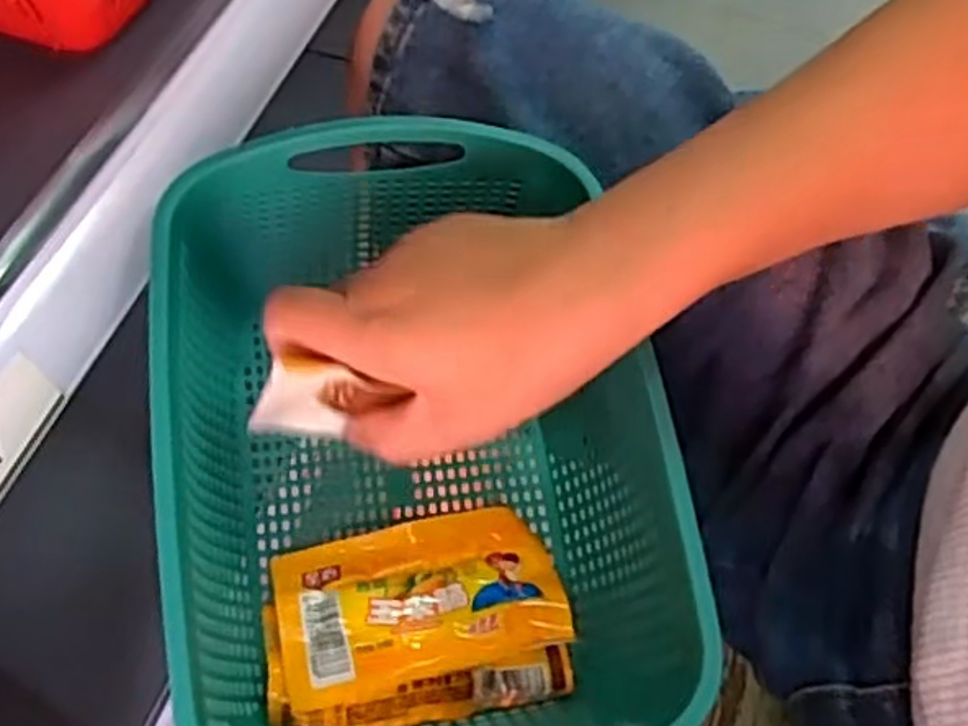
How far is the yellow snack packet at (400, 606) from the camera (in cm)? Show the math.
Edges: (264, 651), (568, 597)
Physical size ≈ 12.5 cm
Size in pixels = √((568 − 264)² + (651 − 597)²) = 309 px
Focal length ≈ 960 px
Depth = focal length × physical size ÷ size in pixels = 960 × 12.5 ÷ 309 = 38.8 cm
